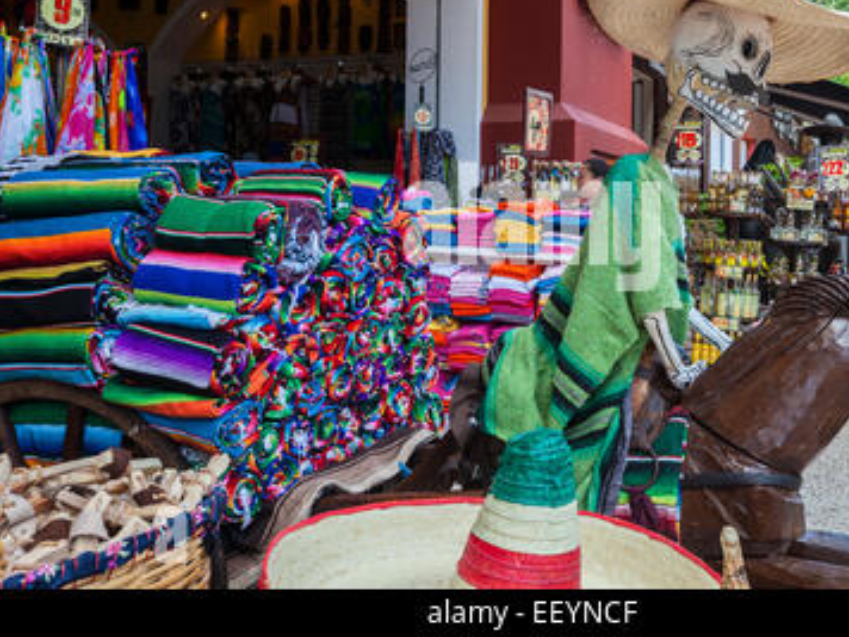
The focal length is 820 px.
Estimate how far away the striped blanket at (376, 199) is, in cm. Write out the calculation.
Edges: (349, 190), (400, 190)
True size: about 14.7 cm
Size in the image = 400 - 349 = 51 px
Depth = focal length * true size / size in the image = 820 * 14.7 / 51 = 236.4 cm
